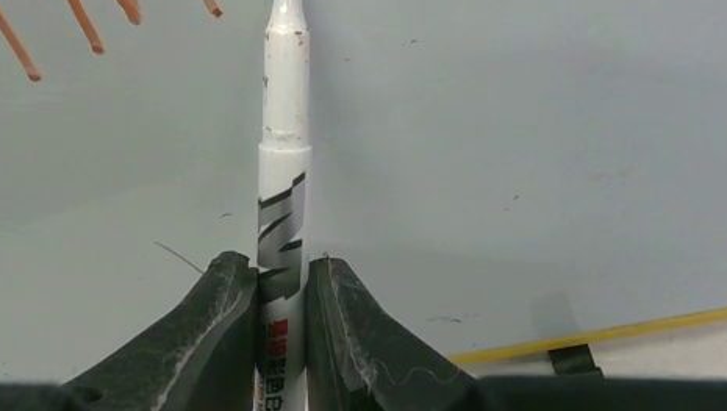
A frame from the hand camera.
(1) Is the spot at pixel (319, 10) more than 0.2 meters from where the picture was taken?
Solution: no
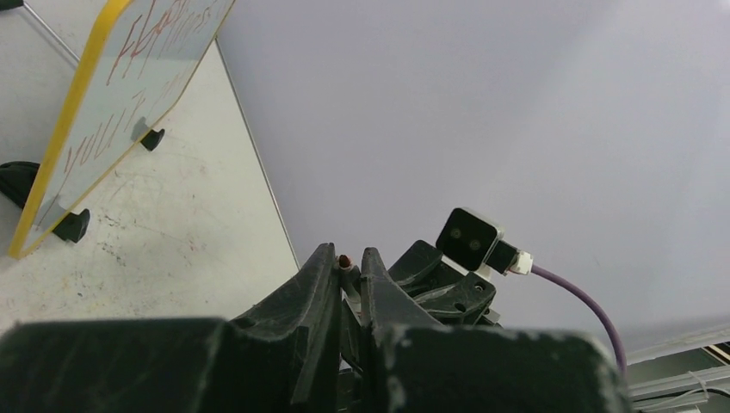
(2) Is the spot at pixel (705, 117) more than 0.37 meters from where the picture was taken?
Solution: yes
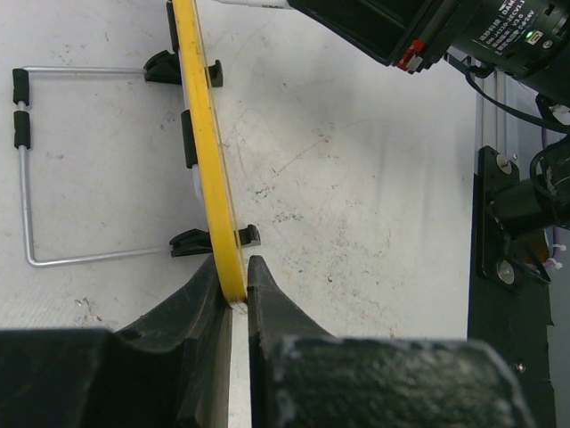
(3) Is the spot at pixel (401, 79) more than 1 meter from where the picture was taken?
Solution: no
